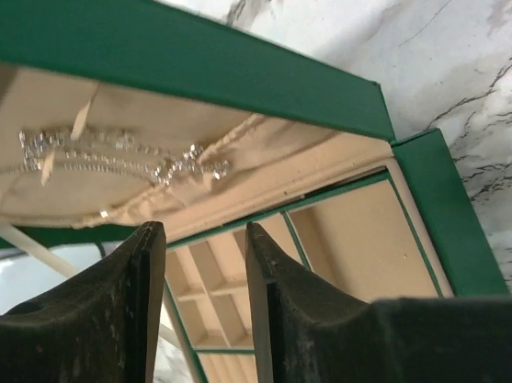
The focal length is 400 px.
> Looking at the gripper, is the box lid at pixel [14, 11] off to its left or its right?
left
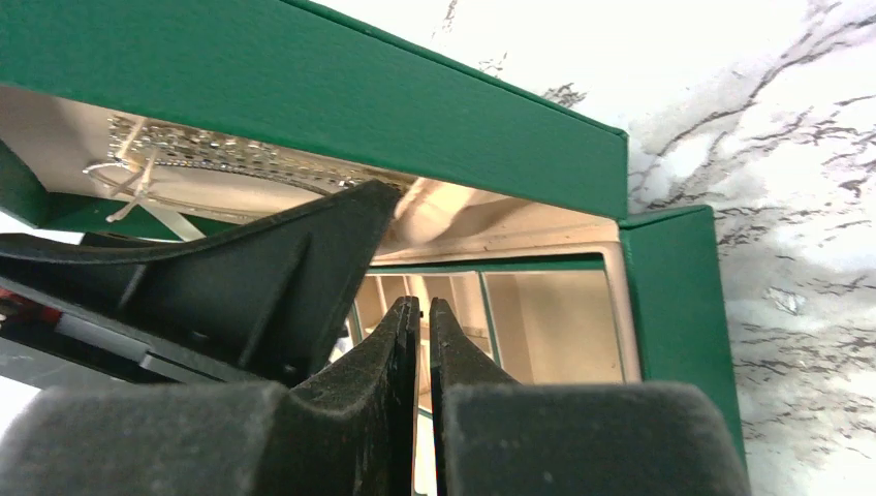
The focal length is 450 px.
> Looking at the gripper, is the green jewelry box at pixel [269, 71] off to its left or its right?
left
